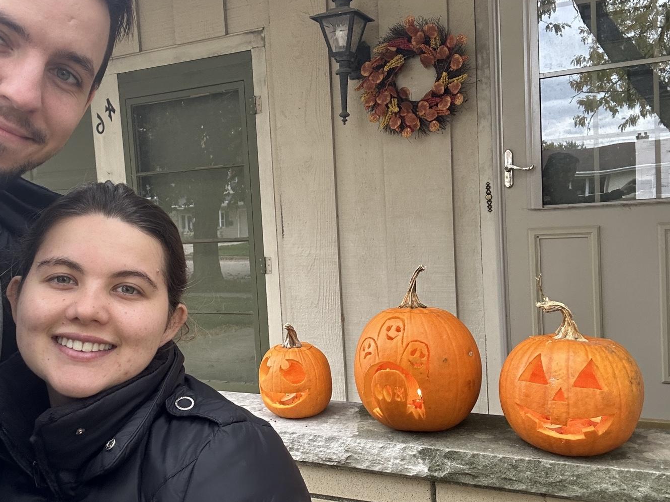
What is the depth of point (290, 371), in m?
1.973
